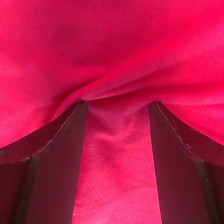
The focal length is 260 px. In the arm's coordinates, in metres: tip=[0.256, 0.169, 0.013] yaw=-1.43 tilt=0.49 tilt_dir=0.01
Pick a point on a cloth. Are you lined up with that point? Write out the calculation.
Cloth: at (117, 0)
Spot straight below the gripper: (121, 104)
Error right in the image: about -0.001 m
Error up in the image: about 0.057 m
Image right, in the arm's axes = (cos(yaw), sin(yaw)) = (cos(-1.43), sin(-1.43)) = (0.140, -0.990)
Image up, in the arm's axes = (-sin(yaw), cos(yaw)) = (0.990, 0.140)
Move = error right * image right + error up * image up = -0.001 * (0.140, -0.990) + 0.057 * (0.990, 0.140) = (0.056, 0.009) m
Goal = tip + move = (0.256, 0.169) + (0.056, 0.009) = (0.312, 0.178) m
Length of the move = sqrt(0.056^2 + 0.009^2) = 0.057 m
Lined up (within 0.02 m)? 0.057 >= 0.02, so no
